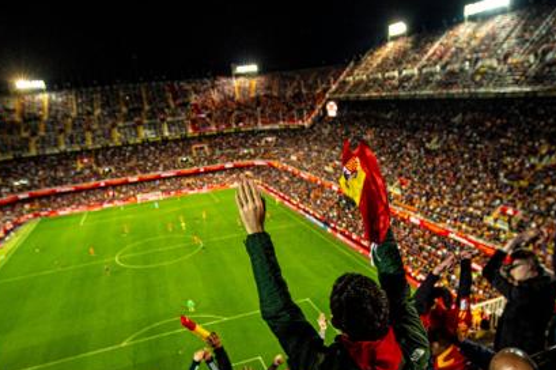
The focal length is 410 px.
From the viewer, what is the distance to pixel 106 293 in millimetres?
24529

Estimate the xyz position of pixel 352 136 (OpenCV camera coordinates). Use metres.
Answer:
(8.81, -5.49, 47.80)

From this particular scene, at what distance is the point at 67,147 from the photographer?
190 feet

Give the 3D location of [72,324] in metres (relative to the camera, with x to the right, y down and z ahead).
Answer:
(-10.54, 7.24, 21.12)

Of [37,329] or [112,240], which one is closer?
[37,329]

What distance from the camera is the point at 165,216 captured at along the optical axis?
1575 inches

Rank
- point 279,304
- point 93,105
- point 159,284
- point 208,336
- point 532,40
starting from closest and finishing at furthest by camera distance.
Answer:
point 279,304 → point 208,336 → point 159,284 → point 532,40 → point 93,105

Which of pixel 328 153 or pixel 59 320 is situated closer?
pixel 59 320

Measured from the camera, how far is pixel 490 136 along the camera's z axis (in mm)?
31036

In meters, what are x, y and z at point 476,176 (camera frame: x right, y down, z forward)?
(13.68, -0.58, 27.44)

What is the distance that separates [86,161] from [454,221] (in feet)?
158

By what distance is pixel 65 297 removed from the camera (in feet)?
80.2

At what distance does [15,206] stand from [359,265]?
129 ft

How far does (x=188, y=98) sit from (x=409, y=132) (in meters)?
40.9

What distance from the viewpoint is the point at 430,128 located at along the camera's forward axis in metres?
38.2

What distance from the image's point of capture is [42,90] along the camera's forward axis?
66.2 metres

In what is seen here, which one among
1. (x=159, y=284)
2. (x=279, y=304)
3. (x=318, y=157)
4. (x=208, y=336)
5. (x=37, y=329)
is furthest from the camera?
(x=318, y=157)

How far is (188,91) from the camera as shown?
70.3 metres

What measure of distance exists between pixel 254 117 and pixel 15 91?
114 feet

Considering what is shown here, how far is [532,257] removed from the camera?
467cm

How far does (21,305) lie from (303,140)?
3973 centimetres

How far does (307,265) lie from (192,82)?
53669 mm

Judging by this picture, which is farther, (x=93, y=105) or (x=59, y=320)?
(x=93, y=105)
